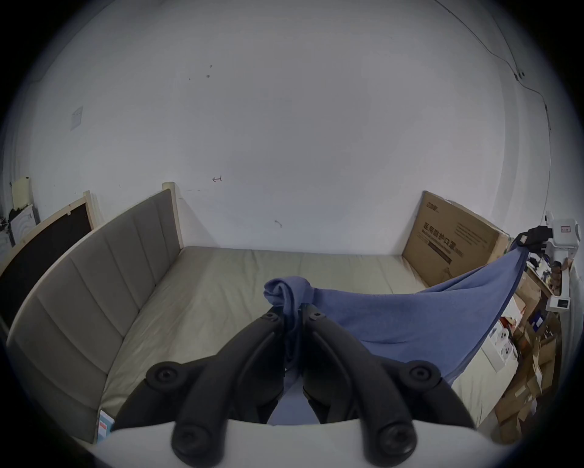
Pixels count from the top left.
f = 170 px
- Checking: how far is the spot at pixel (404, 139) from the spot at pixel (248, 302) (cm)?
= 114.2
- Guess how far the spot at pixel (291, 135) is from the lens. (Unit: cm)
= 72.8
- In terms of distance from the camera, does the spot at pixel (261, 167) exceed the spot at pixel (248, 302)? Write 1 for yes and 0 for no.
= 1
